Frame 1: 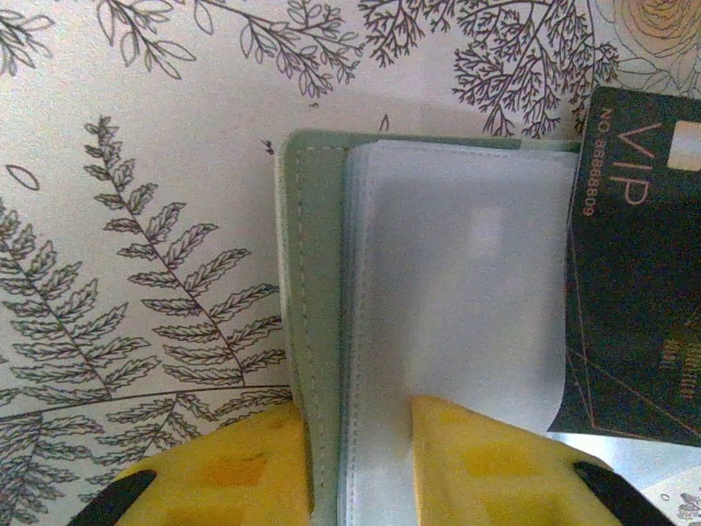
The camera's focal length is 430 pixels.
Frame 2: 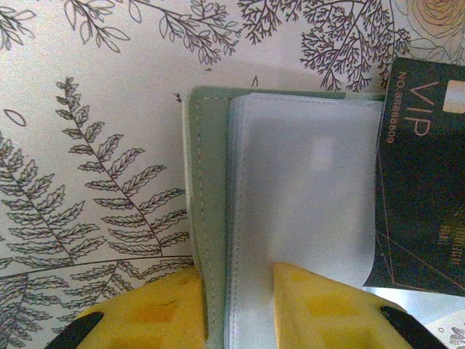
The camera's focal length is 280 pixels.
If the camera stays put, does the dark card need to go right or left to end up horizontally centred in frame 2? left
